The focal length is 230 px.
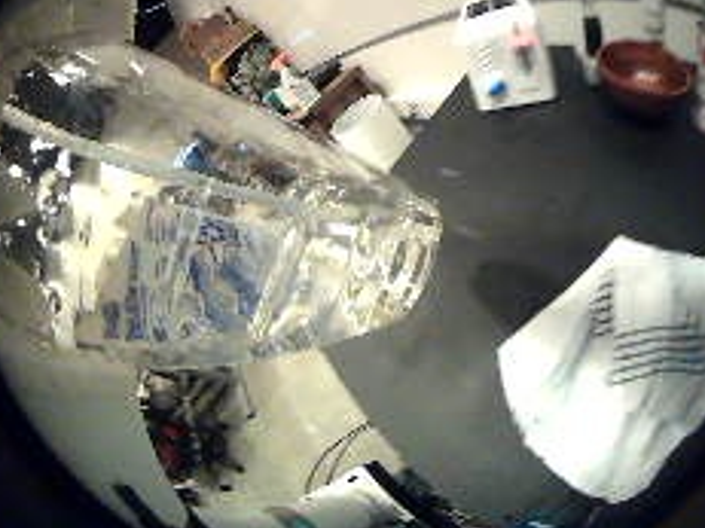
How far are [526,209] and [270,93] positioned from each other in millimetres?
1453

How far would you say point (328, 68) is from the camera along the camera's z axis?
3.092ft

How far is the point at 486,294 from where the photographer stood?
267 mm

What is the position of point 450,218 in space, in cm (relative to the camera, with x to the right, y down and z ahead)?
(15.3, -6.6, 33.7)

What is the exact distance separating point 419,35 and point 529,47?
626 mm

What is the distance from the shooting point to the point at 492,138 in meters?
0.328

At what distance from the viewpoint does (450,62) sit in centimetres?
58.7

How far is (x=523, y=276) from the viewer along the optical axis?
24.3 centimetres

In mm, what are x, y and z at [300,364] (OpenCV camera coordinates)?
(-316, 627, 1413)

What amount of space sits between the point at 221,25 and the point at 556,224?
2292 millimetres

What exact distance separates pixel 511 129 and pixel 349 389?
51.2cm

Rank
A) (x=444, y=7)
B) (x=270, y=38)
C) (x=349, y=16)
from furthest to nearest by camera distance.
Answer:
(x=270, y=38)
(x=349, y=16)
(x=444, y=7)

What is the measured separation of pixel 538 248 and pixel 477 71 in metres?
0.337

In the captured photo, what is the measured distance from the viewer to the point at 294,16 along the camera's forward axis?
31.38 inches

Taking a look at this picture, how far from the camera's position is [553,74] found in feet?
0.846

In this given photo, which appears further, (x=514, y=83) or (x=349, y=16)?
(x=349, y=16)

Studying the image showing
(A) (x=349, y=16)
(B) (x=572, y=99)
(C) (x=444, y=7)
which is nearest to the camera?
(B) (x=572, y=99)

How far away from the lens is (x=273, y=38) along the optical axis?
44.25 inches

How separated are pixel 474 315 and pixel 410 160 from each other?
0.338m

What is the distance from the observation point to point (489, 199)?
0.301 m

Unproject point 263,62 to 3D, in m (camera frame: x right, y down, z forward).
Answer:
(-0.469, -0.913, 0.777)

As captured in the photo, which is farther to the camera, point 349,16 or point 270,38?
point 270,38
